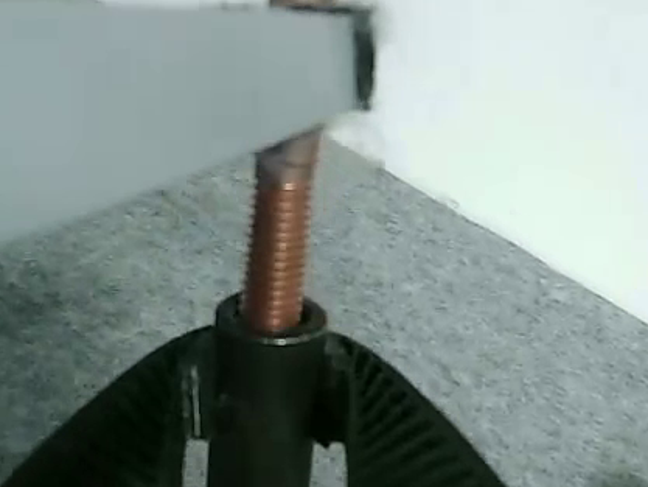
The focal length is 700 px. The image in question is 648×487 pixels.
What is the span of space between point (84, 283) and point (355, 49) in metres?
0.271

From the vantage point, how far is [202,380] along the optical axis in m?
0.112

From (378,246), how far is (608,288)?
16.4 cm

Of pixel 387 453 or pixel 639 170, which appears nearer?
pixel 387 453

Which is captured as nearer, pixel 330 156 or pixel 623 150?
pixel 623 150

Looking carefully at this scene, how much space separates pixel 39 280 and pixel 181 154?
0.289m

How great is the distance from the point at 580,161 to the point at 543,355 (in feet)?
0.455

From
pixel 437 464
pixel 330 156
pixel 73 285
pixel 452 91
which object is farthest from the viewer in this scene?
pixel 330 156

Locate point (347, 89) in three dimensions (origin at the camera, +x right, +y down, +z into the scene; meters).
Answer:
(0.003, -0.023, 0.103)

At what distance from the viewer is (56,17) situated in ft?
0.194

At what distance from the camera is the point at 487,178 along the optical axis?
0.505m

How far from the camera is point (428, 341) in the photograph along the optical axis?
386 mm

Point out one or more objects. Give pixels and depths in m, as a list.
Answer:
- black sleeve [261, 441]: 0.115 m

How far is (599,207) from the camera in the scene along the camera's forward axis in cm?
46.9

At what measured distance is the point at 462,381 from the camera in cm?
36.7

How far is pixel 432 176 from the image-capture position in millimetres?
527

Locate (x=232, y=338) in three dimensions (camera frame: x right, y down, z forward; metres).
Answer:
(-0.014, 0.015, 0.109)

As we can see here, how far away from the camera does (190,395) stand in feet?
0.363
